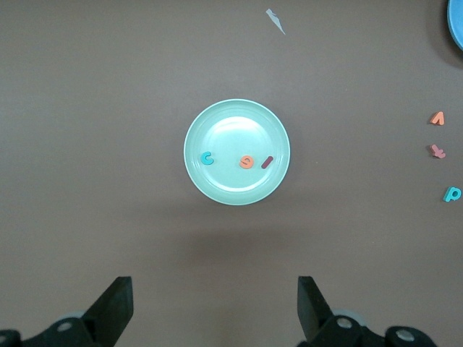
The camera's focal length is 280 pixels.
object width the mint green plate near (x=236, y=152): 196 millimeters
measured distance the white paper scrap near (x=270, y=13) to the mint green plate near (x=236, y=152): 263 millimeters
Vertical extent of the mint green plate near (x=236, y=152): 21 millimeters
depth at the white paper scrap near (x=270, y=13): 514 millimeters
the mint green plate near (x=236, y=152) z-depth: 539 millimeters
